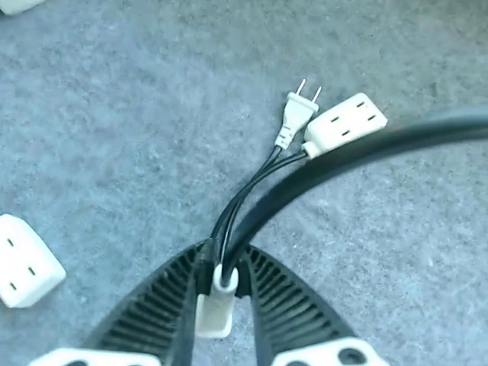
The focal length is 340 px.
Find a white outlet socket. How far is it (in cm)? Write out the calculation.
Location: (345, 123)
Opposite edges: (304, 139), (376, 108)
Size in the image = √((376 - 304)² + (139 - 108)²) = 78 px
Real size ≈ 5.2 cm
Distance = focal length × real size / size in the image = 340 × 5.2 / 78 = 22.7 cm
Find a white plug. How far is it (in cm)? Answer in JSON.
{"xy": [215, 303], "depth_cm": 12.0}
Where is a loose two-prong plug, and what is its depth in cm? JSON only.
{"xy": [300, 110], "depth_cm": 24.2}
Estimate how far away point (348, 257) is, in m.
0.223
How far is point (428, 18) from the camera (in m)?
0.285
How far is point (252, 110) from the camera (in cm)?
25.2
